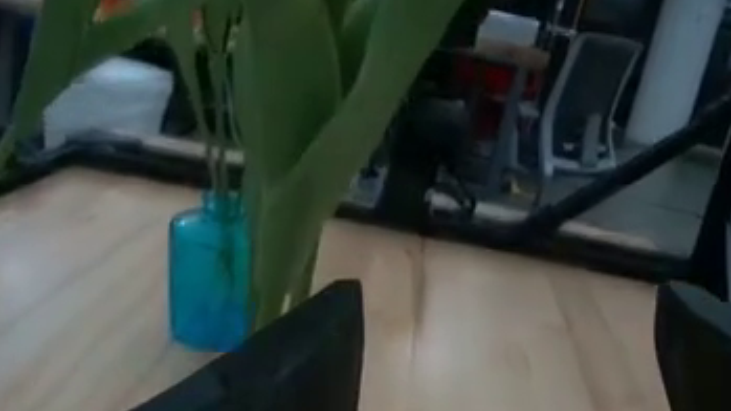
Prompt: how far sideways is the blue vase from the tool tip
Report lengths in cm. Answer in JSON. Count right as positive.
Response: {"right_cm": -17.3}

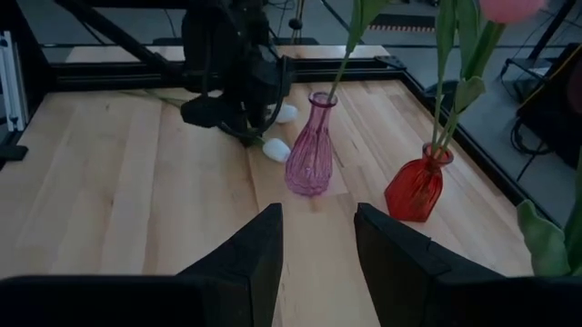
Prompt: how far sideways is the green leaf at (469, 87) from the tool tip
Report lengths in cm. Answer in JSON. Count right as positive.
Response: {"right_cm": 12.2}

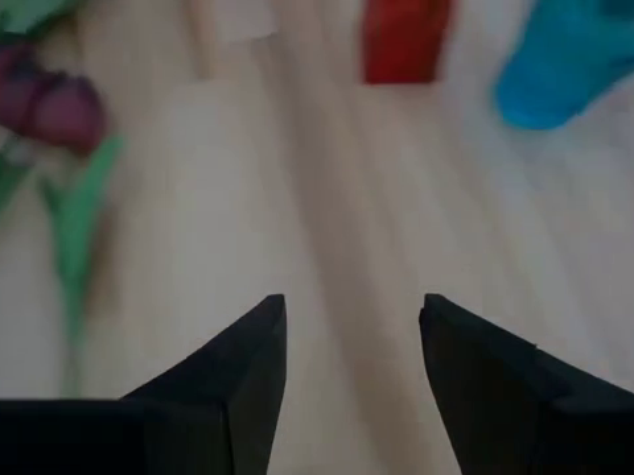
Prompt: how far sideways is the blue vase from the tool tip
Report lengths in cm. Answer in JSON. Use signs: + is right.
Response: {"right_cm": 11.8}

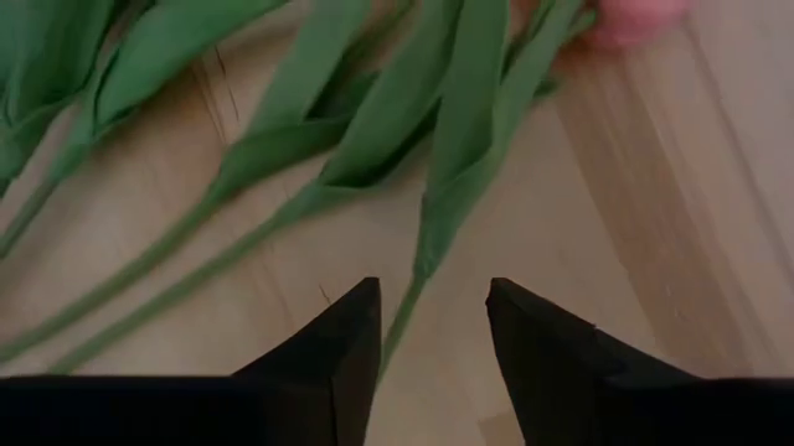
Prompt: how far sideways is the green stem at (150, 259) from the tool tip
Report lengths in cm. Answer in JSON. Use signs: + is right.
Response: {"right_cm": -9.7}

